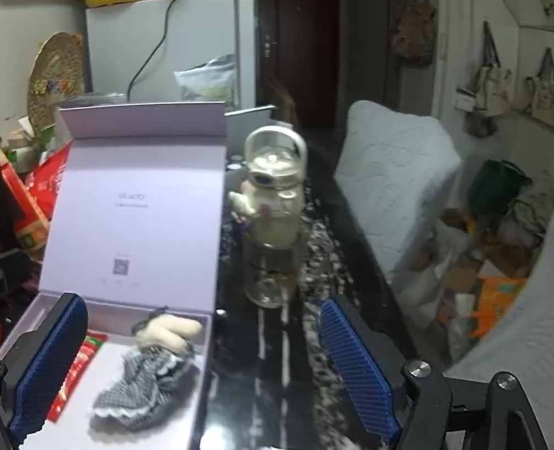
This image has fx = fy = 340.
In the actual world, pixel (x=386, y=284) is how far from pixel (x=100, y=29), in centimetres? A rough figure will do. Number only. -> 100
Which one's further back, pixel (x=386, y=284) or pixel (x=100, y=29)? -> pixel (x=100, y=29)
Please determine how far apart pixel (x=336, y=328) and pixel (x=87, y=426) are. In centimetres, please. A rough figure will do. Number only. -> 31
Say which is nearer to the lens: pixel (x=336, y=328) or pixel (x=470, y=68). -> pixel (x=336, y=328)
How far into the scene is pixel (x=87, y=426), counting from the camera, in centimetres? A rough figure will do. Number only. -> 27
